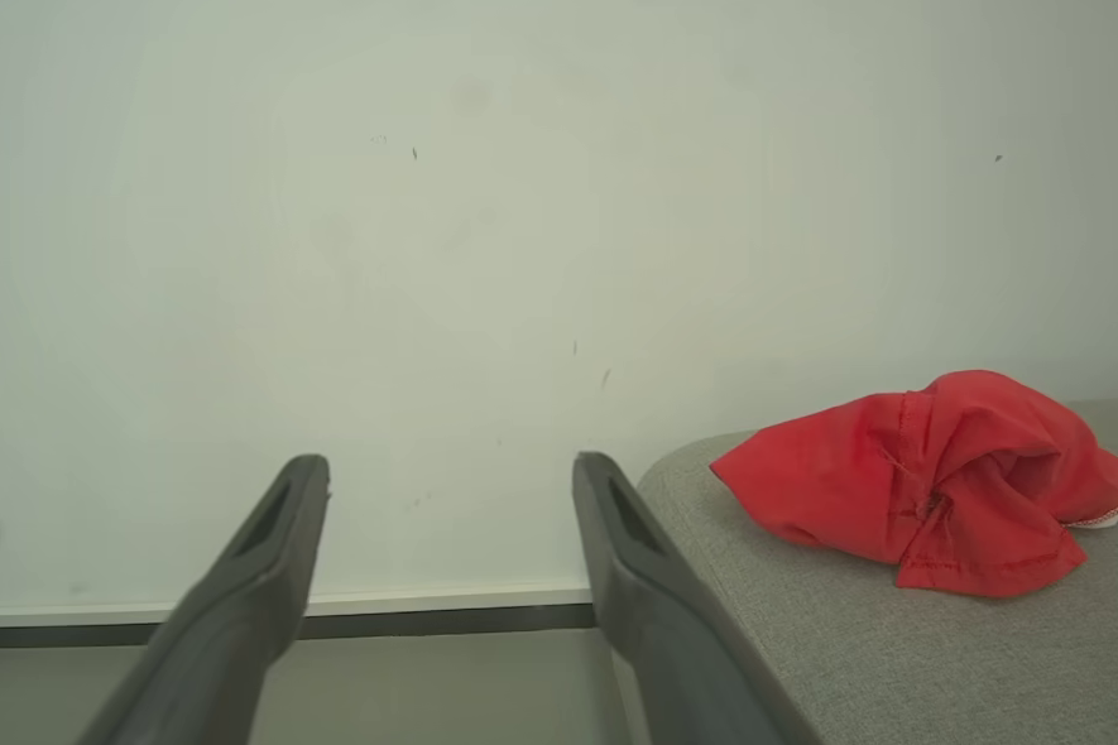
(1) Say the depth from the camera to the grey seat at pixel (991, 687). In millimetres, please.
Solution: ~267 millimetres
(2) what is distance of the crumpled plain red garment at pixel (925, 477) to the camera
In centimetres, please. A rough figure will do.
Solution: ~31 centimetres
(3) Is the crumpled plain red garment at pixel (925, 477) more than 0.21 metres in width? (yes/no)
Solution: no
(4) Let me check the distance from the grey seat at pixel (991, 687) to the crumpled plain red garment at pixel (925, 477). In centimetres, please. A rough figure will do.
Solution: ~10 centimetres
